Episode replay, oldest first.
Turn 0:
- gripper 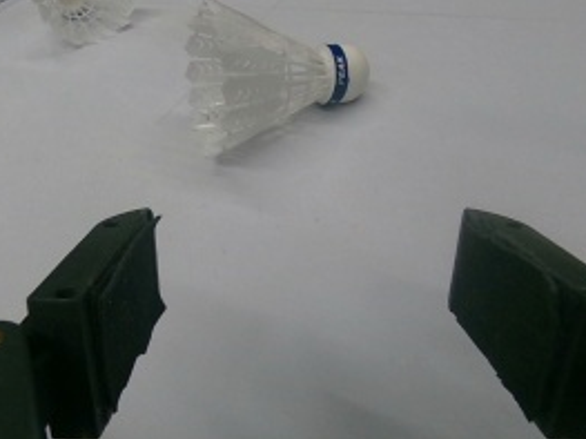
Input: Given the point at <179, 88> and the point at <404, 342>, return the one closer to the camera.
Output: point at <404, 342>
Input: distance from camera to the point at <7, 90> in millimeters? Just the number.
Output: 278
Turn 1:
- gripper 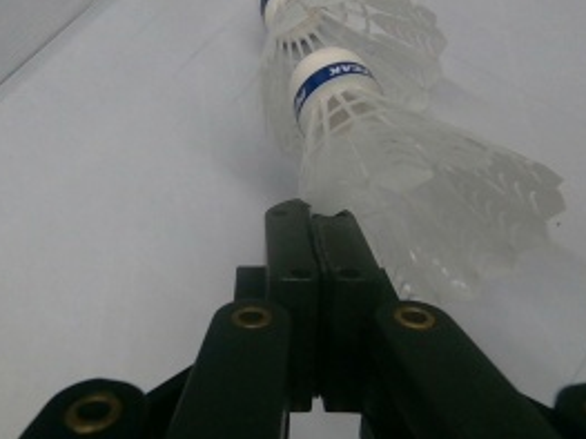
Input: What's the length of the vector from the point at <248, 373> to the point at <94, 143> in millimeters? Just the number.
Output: 159
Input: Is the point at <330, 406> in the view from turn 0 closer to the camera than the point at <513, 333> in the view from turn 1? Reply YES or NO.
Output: YES
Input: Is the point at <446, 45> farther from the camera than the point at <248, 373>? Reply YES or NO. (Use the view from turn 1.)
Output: YES
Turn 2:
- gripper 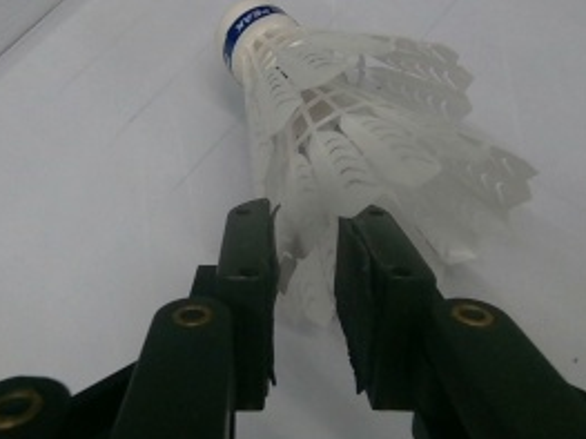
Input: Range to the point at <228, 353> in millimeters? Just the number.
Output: 64
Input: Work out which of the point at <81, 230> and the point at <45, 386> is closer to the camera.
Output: point at <45, 386>
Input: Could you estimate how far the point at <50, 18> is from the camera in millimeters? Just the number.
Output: 183
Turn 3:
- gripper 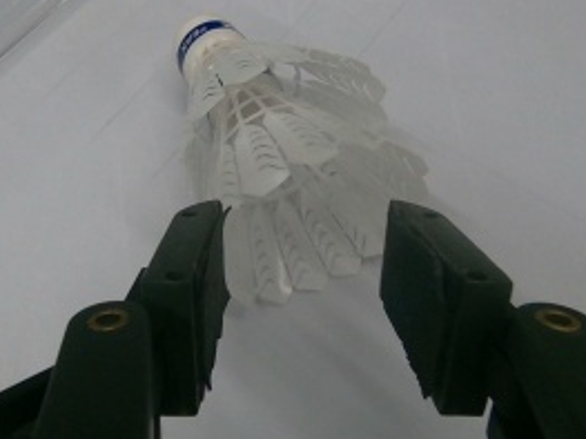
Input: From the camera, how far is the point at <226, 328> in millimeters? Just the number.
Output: 148
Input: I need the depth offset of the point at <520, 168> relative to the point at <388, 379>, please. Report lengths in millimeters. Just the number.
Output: 27
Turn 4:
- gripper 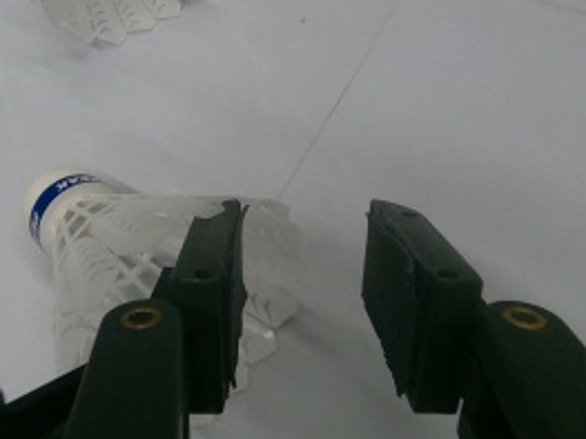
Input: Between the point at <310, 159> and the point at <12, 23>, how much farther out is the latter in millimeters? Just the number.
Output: 35
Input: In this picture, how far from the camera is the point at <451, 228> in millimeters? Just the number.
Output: 143
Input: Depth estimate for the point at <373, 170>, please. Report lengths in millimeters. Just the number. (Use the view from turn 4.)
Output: 153
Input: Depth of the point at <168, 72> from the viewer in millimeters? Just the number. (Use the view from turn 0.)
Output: 271
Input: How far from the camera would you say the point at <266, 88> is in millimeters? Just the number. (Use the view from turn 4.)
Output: 169
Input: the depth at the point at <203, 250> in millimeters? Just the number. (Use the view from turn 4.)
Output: 83
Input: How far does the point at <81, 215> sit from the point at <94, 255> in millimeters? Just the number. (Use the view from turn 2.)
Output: 15
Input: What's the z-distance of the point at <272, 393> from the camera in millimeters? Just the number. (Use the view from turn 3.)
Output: 140
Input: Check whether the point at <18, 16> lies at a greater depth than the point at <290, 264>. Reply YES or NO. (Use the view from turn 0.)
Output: YES
